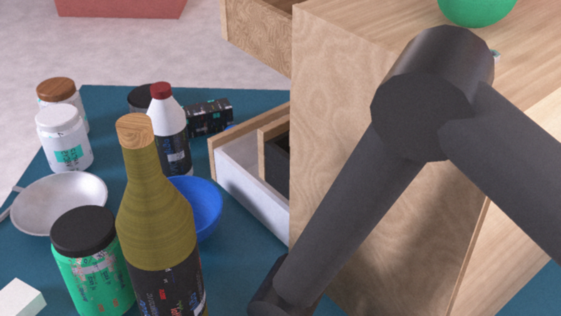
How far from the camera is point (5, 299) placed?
2.054 feet

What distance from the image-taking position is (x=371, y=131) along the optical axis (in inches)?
13.34

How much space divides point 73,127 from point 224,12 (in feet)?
1.16

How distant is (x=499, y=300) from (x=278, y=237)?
0.962ft

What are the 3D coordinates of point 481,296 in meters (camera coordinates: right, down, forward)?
(0.211, 0.145, 0.539)

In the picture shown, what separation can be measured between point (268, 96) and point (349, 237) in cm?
66.2

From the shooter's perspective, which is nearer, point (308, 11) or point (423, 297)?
point (308, 11)

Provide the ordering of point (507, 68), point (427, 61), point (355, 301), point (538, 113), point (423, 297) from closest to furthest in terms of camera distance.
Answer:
point (427, 61) → point (538, 113) → point (507, 68) → point (423, 297) → point (355, 301)

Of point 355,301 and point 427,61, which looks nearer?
point 427,61

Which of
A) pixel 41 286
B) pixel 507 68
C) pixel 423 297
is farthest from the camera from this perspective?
pixel 41 286

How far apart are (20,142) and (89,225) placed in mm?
1551

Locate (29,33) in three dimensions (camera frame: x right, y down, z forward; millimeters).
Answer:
(-1280, -634, 2620)

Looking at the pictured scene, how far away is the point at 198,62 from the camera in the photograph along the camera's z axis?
238.8 cm

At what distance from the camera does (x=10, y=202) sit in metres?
0.79

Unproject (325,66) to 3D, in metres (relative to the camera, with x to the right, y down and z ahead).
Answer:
(0.042, -0.085, 0.475)

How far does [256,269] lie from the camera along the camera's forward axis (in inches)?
27.26

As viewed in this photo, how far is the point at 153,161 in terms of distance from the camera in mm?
456

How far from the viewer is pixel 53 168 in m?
0.83

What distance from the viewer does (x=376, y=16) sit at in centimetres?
45.7

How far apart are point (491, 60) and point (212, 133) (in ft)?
2.18

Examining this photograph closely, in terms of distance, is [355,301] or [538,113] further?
[355,301]

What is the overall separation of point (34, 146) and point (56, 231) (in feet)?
4.90

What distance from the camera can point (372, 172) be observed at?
0.34 metres
